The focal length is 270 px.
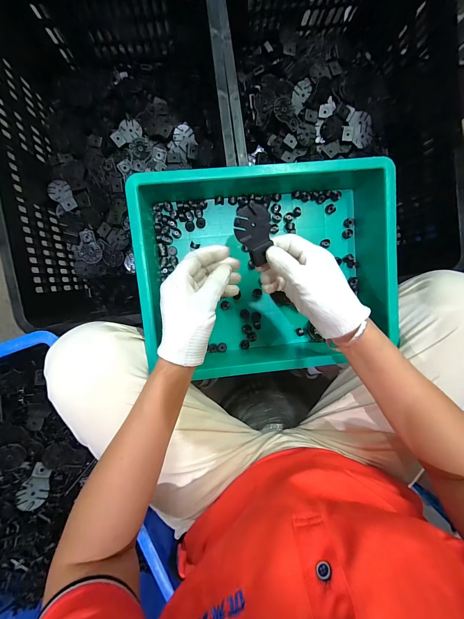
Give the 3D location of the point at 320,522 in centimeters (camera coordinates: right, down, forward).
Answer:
(7.7, 18.5, 23.8)

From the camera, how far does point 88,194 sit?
0.517 metres

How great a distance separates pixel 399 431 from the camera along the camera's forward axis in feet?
1.042

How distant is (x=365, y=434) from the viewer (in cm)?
40.1

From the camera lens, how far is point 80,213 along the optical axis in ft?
1.715

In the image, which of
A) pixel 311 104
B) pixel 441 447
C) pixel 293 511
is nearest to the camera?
pixel 293 511

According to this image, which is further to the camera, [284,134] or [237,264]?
[284,134]

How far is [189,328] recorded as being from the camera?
0.893ft

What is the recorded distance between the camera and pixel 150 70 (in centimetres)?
57.0

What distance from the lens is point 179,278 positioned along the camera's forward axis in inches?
11.18

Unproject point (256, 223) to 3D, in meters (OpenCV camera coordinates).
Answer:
(0.025, -0.090, 0.285)

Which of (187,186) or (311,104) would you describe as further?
(311,104)

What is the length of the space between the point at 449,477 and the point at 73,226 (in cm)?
67.7

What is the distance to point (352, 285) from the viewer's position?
438 mm

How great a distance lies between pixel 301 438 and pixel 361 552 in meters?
0.250

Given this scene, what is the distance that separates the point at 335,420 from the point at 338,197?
349mm

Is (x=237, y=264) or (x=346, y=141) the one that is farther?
(x=346, y=141)

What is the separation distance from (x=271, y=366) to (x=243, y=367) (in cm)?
3.9

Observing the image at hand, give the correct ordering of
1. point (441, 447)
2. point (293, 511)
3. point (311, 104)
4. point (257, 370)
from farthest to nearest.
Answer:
point (311, 104), point (257, 370), point (441, 447), point (293, 511)

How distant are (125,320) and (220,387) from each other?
0.408 metres

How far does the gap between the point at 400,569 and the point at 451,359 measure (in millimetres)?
246

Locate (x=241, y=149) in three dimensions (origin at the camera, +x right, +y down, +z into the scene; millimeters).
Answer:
(15, -241, 412)

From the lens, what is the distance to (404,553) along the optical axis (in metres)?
0.209
